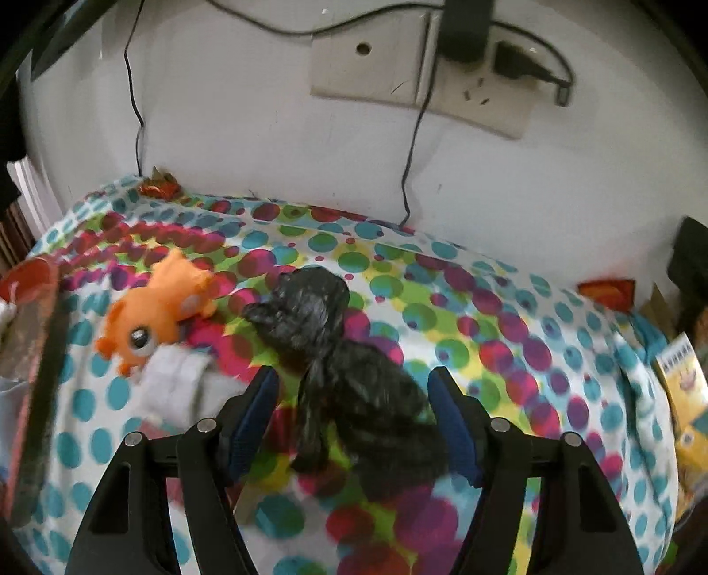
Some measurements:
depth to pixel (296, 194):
0.26 m.
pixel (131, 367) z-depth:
0.14 m.
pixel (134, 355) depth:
0.11 m.
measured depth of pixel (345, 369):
0.12 m.
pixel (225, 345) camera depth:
0.16 m.
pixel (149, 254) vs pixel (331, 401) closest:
Pixel (331, 401).
